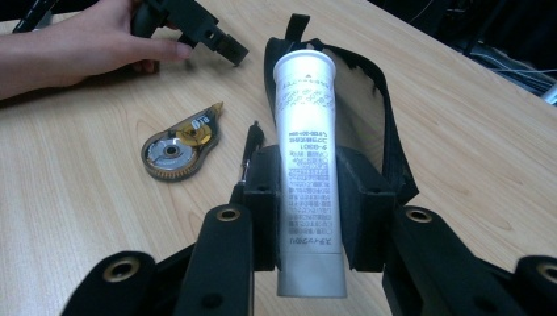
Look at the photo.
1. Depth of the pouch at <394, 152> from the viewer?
19.2 cm
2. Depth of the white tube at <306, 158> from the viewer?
9.7 cm
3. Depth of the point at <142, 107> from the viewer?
29.0 cm
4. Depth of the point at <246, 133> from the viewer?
28.3 cm
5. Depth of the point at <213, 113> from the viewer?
27.9 cm
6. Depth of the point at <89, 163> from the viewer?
23.9 cm
